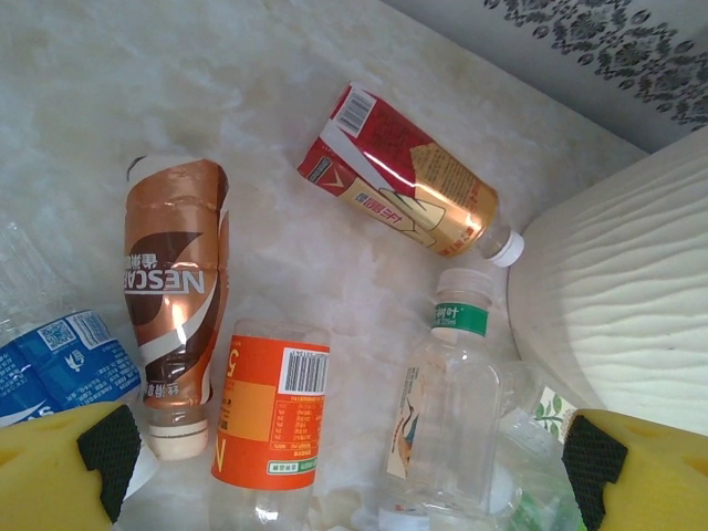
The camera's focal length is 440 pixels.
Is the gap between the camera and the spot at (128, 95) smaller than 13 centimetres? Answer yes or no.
No.
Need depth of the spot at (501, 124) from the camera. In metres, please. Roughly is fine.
0.43
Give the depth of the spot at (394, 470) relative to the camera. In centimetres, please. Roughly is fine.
29
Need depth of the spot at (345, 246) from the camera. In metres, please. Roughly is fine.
0.33
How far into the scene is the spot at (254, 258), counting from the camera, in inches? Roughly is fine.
12
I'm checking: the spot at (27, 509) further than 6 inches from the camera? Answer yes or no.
No.
